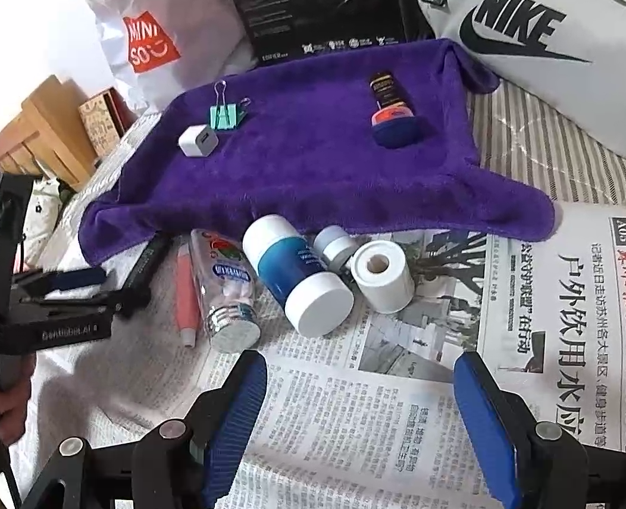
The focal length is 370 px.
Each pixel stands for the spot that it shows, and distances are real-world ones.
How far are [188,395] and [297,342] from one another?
8.0 cm

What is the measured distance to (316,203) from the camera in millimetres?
228

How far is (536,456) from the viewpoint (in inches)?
2.40

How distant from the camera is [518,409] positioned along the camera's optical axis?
0.252 ft

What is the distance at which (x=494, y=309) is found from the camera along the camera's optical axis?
17.8cm

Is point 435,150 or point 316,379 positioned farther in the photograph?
point 435,150

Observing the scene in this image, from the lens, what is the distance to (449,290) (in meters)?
0.196

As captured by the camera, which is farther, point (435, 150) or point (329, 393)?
point (435, 150)

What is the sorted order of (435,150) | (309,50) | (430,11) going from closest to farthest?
1. (435,150)
2. (430,11)
3. (309,50)

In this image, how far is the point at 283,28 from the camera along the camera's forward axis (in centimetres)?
41.0

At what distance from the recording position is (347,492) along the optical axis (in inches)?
5.40

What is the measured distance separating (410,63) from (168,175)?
0.275 m

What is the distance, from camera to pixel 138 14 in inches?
13.25

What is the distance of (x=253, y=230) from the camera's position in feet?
0.741

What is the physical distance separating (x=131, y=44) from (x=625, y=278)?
579 millimetres

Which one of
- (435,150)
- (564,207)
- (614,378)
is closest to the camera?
(614,378)

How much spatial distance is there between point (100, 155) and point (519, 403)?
106.9 centimetres

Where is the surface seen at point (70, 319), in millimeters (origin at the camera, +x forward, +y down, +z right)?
(191, 39, -154)

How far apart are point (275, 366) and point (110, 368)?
0.143m

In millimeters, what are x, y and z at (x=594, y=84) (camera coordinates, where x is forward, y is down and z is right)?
(185, -127, 197)

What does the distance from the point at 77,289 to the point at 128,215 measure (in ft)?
0.330

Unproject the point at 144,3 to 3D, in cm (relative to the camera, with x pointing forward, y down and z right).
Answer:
(32.8, -29.4, -21.1)

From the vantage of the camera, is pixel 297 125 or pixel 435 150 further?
pixel 297 125
